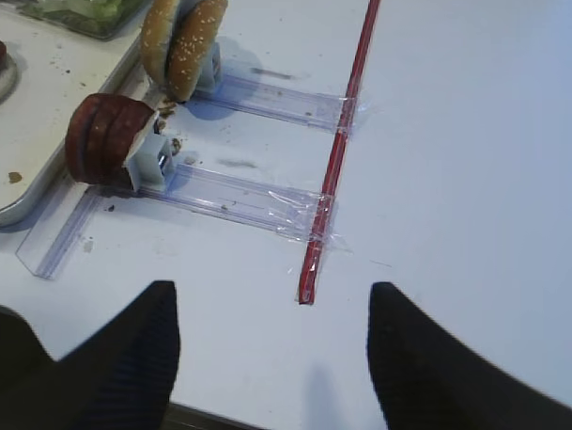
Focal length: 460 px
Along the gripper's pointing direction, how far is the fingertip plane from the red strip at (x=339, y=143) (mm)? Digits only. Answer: 246
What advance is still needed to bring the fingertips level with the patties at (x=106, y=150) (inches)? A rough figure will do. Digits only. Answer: 7
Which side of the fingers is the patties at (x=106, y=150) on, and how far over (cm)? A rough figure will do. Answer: left by 10
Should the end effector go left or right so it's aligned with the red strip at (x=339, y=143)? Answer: right
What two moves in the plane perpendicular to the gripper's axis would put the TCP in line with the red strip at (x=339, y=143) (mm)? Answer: right by 54, then down by 31
